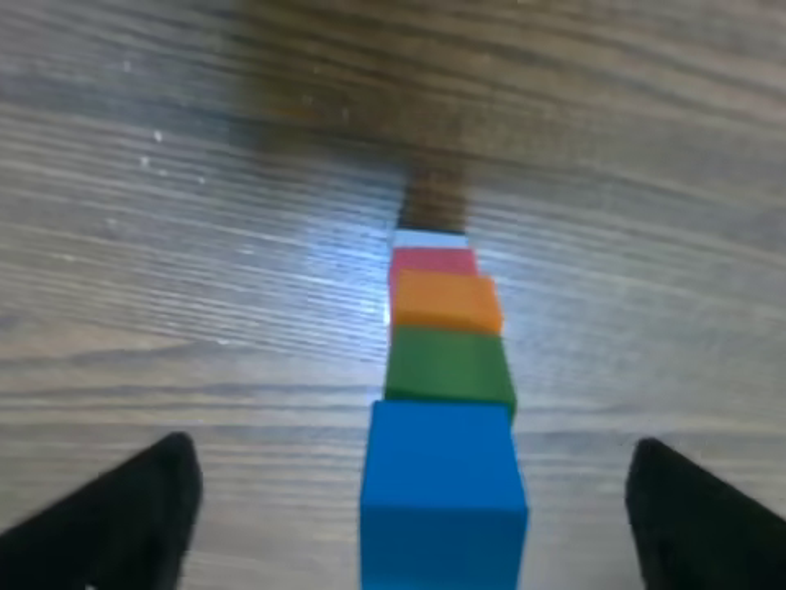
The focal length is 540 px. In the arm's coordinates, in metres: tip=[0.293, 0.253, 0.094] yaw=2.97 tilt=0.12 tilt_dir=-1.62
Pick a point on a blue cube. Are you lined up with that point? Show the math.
Blue cube: pixel (442, 482)
Going straight down, the gripper lands at: (411, 465)
Offset right in the picture ~ 0.005 m
Offset up in the picture ~ 0.007 m, after correcting for the viewing angle (in raw pixels, the point is below the landing spot)
Picture right, in the arm's axes = (cos(yaw), sin(yaw)) = (cos(2.97), sin(2.97)) = (-0.985, 0.171)
Picture up, in the arm's axes = (-sin(yaw), cos(yaw)) = (-0.171, -0.985)
Move = offset right * picture right + offset up * picture up = 0.005 * (-0.985, 0.171) + 0.007 * (-0.171, -0.985) = (-0.006, -0.006) m
Goal = tip + move = (0.293, 0.253) + (-0.006, -0.006) = (0.287, 0.247) m
Distance to move = sqrt((-0.006)**2 + (-0.006)**2) = 0.008 m
Lined up (within 0.02 m)? 0.008 < 0.02, so yes
